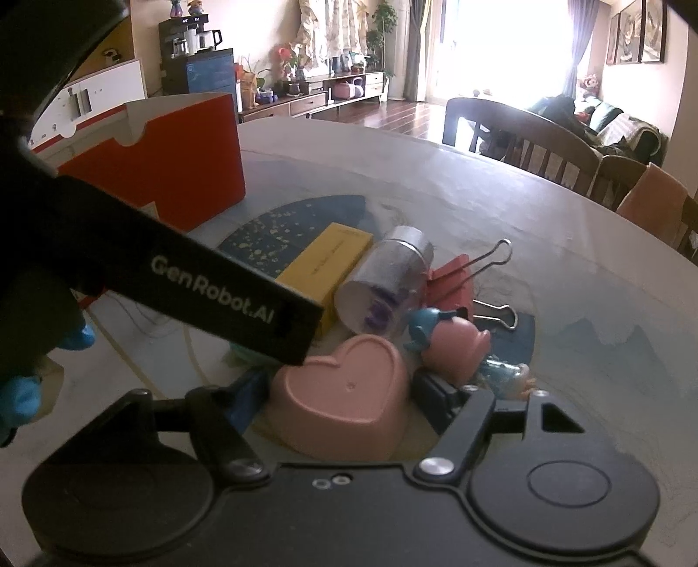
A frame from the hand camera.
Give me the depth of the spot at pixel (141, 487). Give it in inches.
The distance from the camera to the spot at pixel (141, 487) comes out to 1.7 inches.
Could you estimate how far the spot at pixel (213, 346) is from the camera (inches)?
The camera is separated from the spot at pixel (213, 346) by 6.4 inches.
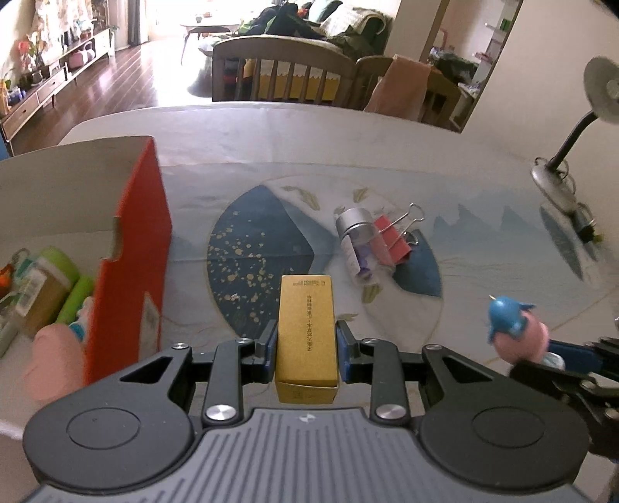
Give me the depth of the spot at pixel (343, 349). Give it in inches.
The distance from the camera to the spot at pixel (343, 349) comes out to 4.4 inches.
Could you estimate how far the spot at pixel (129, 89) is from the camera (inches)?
The camera is separated from the spot at pixel (129, 89) by 75.1 inches.
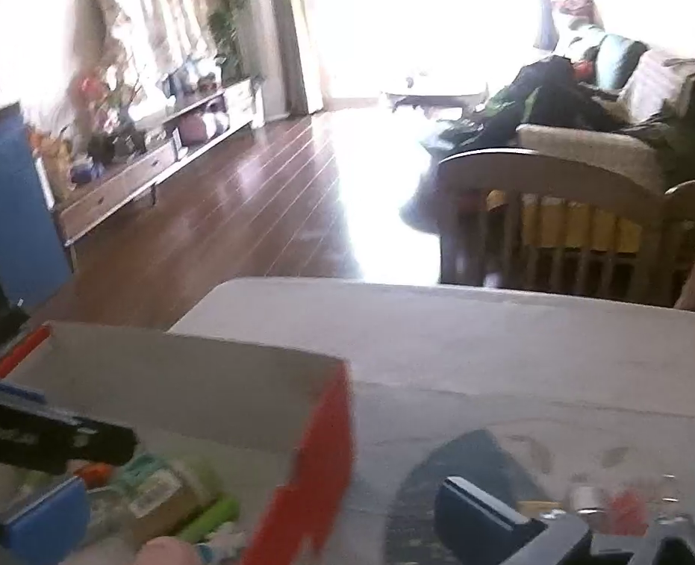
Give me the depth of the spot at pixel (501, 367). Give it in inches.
The distance from the camera to the spot at pixel (501, 367) comes out to 18.6 inches.
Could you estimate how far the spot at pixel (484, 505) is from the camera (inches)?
The camera is separated from the spot at pixel (484, 505) by 3.9 inches.
